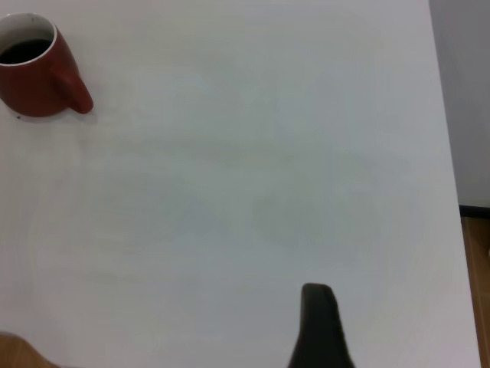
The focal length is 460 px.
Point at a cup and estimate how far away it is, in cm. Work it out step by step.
Pixel: (35, 73)
Opposite edges: (46, 19), (46, 116)
Span in pixels = 116 - 19 = 97 px
Actual span ≈ 10.9 cm
Distance from the camera = focal length · actual span / span in pixels = 460 · 10.9 / 97 = 51.7 cm
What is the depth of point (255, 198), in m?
0.54
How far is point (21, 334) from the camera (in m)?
0.45
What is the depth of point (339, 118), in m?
0.59
